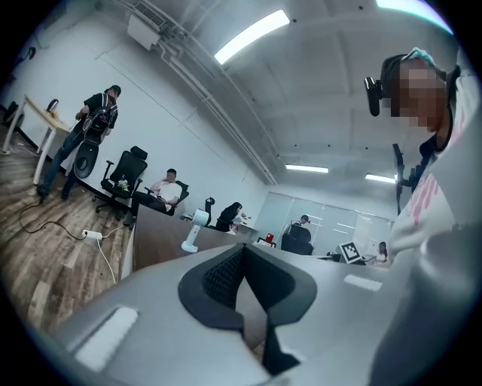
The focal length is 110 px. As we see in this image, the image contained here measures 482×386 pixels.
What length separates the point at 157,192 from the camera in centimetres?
183.8

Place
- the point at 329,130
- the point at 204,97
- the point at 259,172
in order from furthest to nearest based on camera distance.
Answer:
the point at 259,172 > the point at 329,130 > the point at 204,97

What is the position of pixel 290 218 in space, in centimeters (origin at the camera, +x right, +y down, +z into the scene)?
(161.2, 98.7, 363.8)

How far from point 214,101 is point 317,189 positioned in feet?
13.023

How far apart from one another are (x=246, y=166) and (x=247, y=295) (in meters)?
3.732

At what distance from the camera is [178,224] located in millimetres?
635

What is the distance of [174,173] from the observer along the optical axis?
200.1 cm

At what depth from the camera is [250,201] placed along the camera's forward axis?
4183mm

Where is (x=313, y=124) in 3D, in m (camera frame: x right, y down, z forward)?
(1.847, -1.689, 2.453)

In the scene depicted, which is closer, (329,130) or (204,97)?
(204,97)

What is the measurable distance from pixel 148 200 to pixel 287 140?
12.843ft

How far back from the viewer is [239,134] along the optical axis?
2.629 m

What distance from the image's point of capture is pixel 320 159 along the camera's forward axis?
328.7 centimetres

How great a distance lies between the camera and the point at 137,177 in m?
1.565

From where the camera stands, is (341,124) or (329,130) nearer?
(341,124)

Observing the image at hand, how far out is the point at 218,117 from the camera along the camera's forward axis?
2.363 m

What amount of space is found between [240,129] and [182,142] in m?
1.788
